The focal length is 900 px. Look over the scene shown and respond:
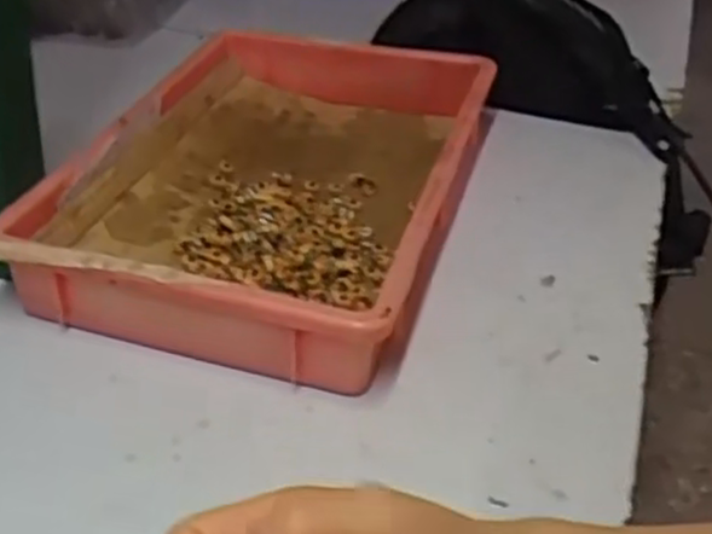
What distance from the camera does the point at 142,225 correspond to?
604 mm

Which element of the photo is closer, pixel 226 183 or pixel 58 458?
pixel 58 458

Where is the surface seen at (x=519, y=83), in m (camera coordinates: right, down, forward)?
(0.137, -0.156, 0.772)

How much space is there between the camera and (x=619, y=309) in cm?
58.0

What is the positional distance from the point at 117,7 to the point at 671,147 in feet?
1.857

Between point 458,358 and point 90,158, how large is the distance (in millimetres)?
282

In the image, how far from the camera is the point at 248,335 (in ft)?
1.593

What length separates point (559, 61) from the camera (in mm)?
760

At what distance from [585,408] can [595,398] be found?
11 mm

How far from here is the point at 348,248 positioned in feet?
1.913

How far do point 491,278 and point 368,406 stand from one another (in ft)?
0.494

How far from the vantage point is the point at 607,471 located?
18.51 inches

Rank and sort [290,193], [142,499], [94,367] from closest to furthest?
1. [142,499]
2. [94,367]
3. [290,193]

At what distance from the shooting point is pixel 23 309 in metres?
0.547

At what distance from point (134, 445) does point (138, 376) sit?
56 mm

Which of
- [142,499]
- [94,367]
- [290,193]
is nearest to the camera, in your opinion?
[142,499]

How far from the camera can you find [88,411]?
485 millimetres

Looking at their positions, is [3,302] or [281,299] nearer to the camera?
[281,299]

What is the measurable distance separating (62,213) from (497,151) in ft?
1.211

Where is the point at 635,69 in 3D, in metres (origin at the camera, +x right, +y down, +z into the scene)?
(0.228, -0.164, 0.760)

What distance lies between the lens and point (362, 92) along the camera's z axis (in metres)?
0.774

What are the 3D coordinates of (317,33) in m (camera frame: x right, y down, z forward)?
(-0.050, -0.307, 1.163)

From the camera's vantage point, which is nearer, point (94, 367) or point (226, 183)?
point (94, 367)
